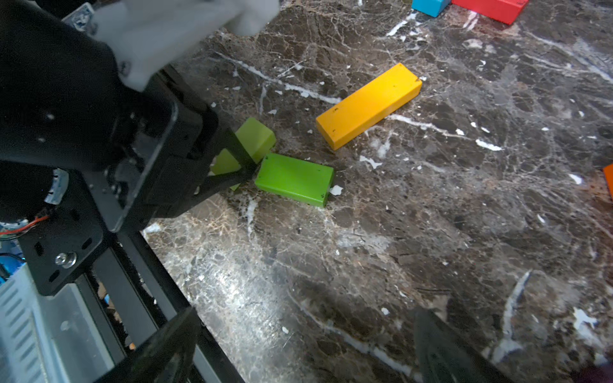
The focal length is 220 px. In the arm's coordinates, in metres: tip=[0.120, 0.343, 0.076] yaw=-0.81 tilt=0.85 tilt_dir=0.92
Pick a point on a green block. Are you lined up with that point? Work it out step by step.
Green block: at (294, 178)
Where the gripper would land if lowered vertically: (320, 307)
Offset right in the image: about -0.016 m
Offset up in the image: about 0.089 m
Image right, in the arm's axes = (cos(yaw), sin(yaw)) = (cos(-0.81), sin(-0.81)) = (0.689, -0.724)
Image up, in the arm's axes = (-sin(yaw), cos(yaw)) = (0.724, 0.689)
Move = offset right * image right + offset up * image up = -0.016 * (0.689, -0.724) + 0.089 * (0.724, 0.689) = (0.053, 0.073) m
Target = tip + move = (0.120, 0.343) + (0.053, 0.073) = (0.173, 0.416) m
Length of the move = sqrt(0.053^2 + 0.073^2) = 0.090 m
Lined up (within 0.02 m)? 0.090 >= 0.02, so no
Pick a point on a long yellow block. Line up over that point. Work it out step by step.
Long yellow block: at (392, 89)
Where the gripper would land if lowered vertically: (320, 307)
Offset right in the image: about 0.068 m
Offset up in the image: about 0.160 m
Image right, in the arm's axes = (cos(yaw), sin(yaw)) = (cos(-0.81), sin(-0.81)) = (0.689, -0.724)
Image up, in the arm's axes = (-sin(yaw), cos(yaw)) = (0.724, 0.689)
Move = offset right * image right + offset up * image up = 0.068 * (0.689, -0.724) + 0.160 * (0.724, 0.689) = (0.163, 0.061) m
Target = tip + move = (0.120, 0.343) + (0.163, 0.061) = (0.283, 0.404) m
Length of the move = sqrt(0.163^2 + 0.061^2) = 0.174 m
Lined up before moving (within 0.02 m)? 0.174 >= 0.02, so no
